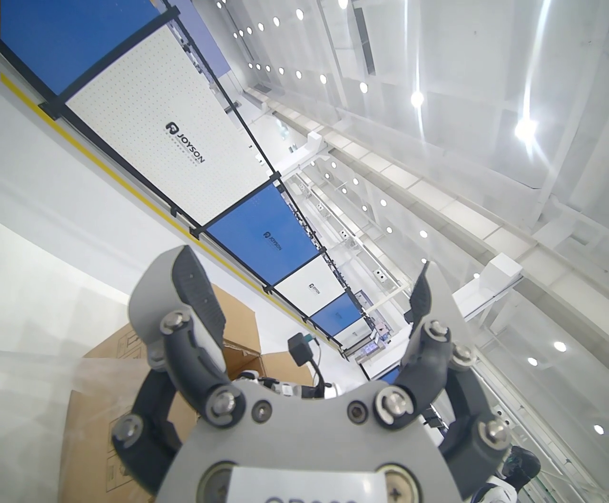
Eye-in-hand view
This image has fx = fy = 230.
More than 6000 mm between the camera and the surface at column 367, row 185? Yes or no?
Yes.
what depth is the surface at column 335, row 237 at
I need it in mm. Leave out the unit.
7987
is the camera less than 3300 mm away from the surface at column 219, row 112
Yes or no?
Yes.
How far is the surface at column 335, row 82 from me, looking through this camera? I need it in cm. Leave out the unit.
663
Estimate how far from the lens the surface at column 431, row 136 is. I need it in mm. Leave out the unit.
5586
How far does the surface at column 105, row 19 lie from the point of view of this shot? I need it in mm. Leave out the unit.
1303
